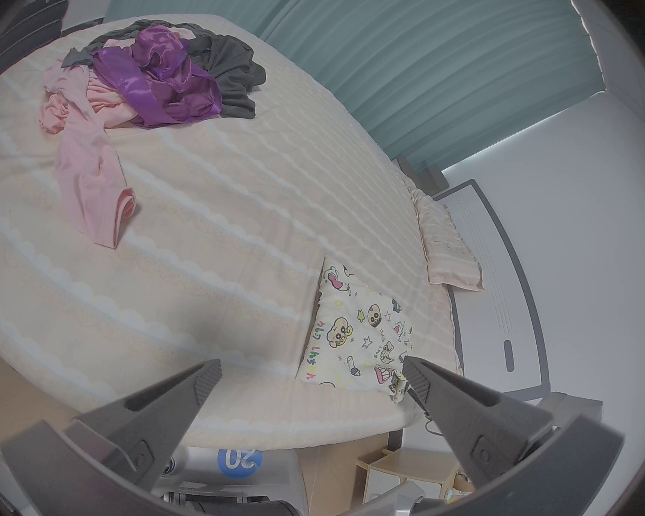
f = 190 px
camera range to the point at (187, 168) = 224 mm
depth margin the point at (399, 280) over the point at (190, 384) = 500 mm
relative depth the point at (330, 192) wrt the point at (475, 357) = -296 mm
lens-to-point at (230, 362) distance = 183 mm
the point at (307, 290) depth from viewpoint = 301 mm
